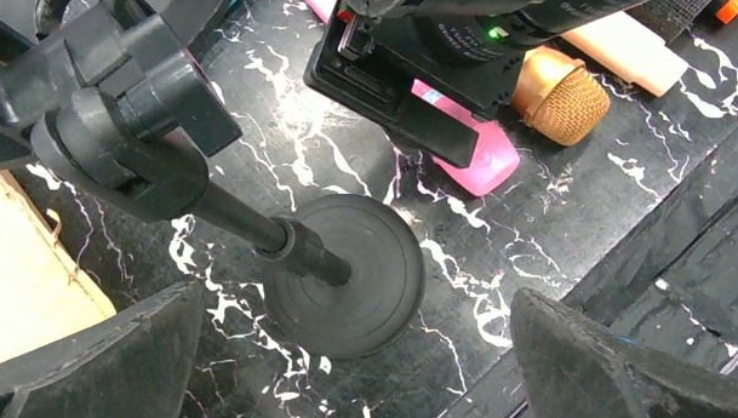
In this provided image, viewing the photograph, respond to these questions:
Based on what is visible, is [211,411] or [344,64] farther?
[211,411]

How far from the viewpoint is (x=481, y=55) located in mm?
231

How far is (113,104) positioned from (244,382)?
0.290m

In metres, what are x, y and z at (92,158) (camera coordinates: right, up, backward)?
(-0.053, 0.010, -0.100)

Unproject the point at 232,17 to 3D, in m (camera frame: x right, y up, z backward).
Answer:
(-0.107, 0.149, -0.411)

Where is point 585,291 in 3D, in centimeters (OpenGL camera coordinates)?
(14.0, -5.3, -33.8)

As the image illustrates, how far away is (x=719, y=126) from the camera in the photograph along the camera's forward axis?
345mm

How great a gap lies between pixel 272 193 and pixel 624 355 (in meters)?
0.310

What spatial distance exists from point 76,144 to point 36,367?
0.041 m

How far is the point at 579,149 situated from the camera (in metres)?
0.354

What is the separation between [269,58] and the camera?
0.400 metres

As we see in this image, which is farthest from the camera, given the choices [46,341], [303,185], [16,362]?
[303,185]

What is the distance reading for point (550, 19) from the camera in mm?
190

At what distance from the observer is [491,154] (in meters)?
0.326

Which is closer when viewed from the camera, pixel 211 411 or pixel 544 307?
pixel 544 307

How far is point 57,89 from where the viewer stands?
11.0cm

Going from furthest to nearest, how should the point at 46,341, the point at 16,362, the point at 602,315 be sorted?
the point at 602,315
the point at 46,341
the point at 16,362

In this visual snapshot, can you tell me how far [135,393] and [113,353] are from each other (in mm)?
14

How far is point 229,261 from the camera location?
37.2cm

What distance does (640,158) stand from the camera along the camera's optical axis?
0.348m

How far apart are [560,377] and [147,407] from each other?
89mm

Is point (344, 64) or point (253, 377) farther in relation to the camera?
point (253, 377)

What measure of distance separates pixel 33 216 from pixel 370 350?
210mm
